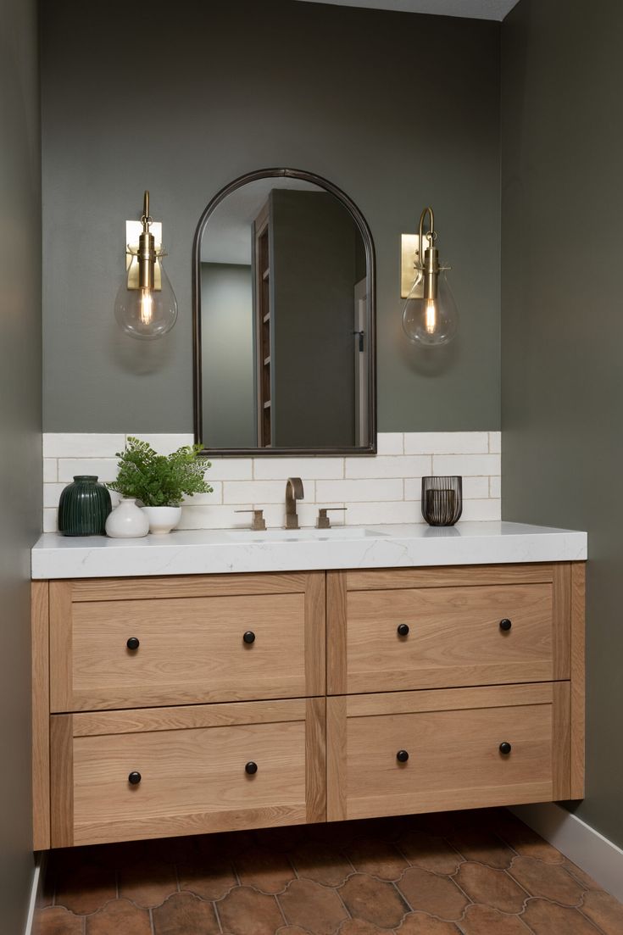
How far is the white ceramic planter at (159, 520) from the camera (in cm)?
237.3
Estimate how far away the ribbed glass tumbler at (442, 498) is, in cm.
263.7
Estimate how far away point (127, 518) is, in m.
2.281
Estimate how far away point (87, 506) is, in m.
2.355
